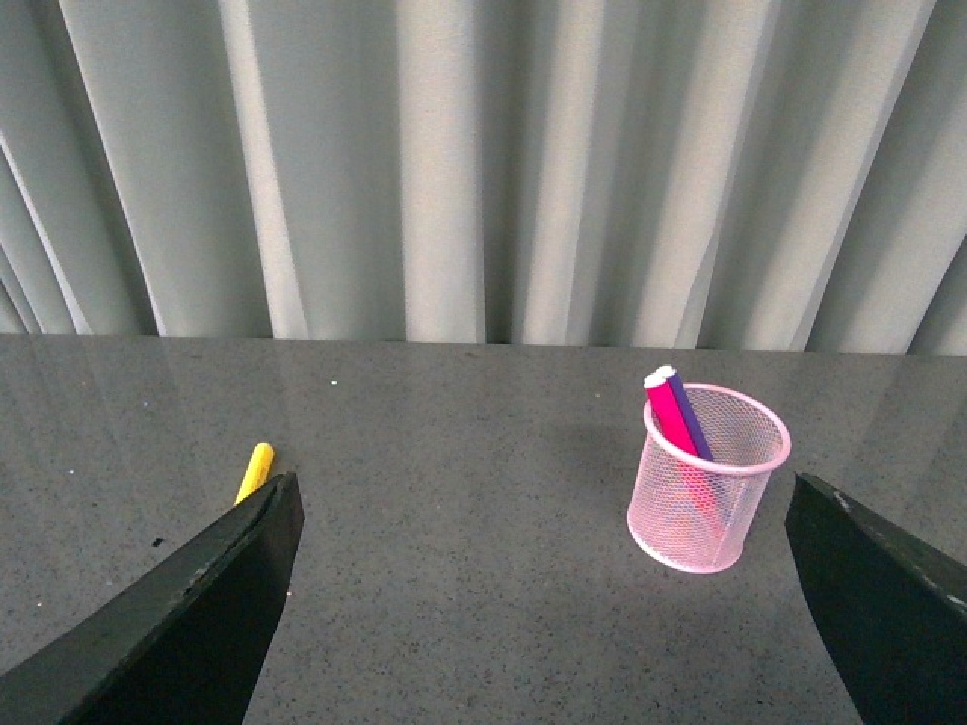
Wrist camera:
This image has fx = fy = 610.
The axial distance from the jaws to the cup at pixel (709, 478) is 8 in.
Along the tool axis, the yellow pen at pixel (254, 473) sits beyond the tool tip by 11 in.
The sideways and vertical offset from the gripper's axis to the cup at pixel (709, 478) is 5 in to the right and 6 in down.
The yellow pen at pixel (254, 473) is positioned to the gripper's left.
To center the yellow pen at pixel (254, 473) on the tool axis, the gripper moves 7 in to the left and 9 in down.
